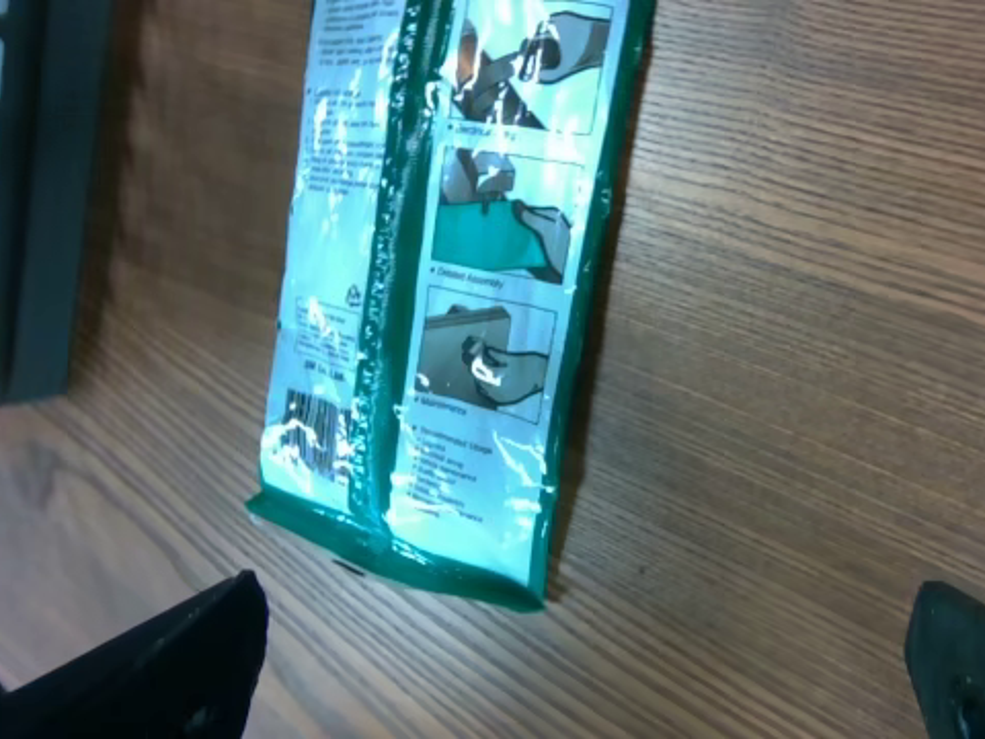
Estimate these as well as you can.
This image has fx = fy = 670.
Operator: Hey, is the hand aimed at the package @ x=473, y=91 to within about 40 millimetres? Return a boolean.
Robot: false
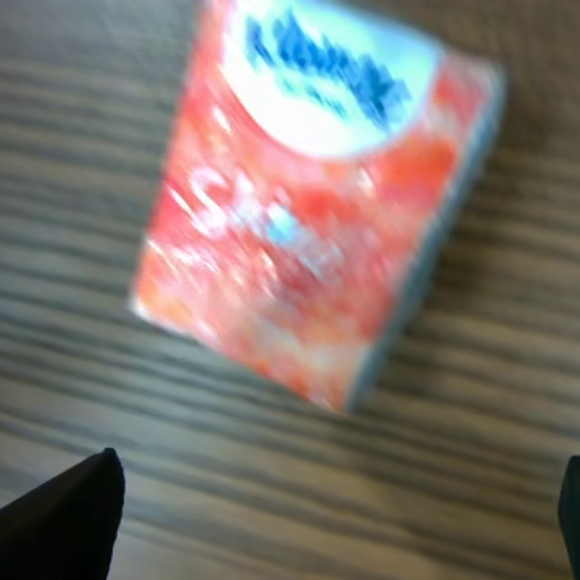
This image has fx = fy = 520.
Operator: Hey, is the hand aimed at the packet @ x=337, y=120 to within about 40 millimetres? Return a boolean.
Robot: false
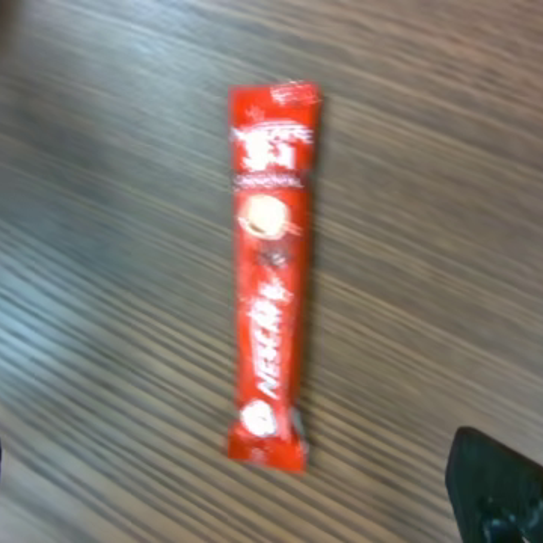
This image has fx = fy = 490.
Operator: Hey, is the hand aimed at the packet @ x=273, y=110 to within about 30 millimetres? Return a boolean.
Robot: false
